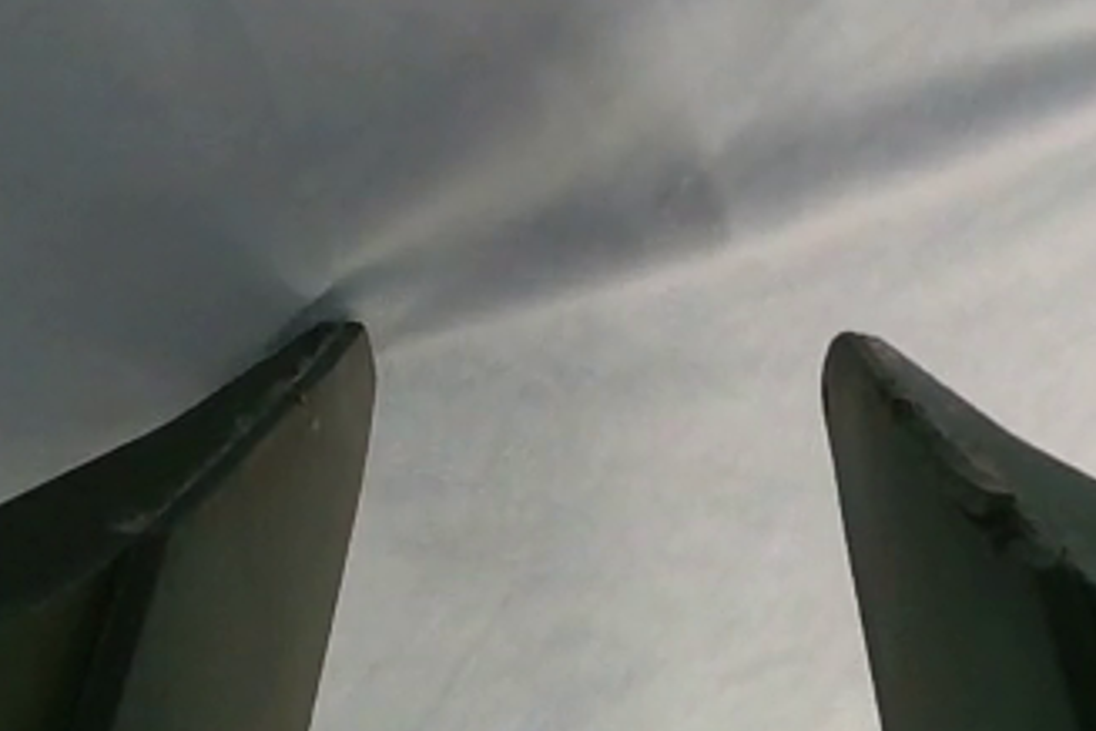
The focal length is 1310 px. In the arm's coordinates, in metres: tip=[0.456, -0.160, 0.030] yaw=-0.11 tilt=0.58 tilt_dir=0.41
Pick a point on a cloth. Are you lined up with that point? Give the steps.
Cloth: at (601, 38)
Spot straight below the gripper: (525, 276)
Gap right in the picture: about 0.010 m
Gap up in the picture: about 0.031 m
Picture right, in the arm's axes = (cos(yaw), sin(yaw)) = (cos(-0.11), sin(-0.11)) = (0.994, -0.110)
Picture up, in the arm's axes = (-sin(yaw), cos(yaw)) = (0.110, 0.994)
Move = gap right * picture right + gap up * picture up = 0.010 * (0.994, -0.110) + 0.031 * (0.110, 0.994) = (0.013, 0.030) m
Target = tip + move = (0.456, -0.160) + (0.013, 0.030) = (0.469, -0.130) m
Length of the move = sqrt(0.013^2 + 0.030^2) = 0.033 m
Lined up (within 0.02 m)? 0.033 >= 0.02, so no
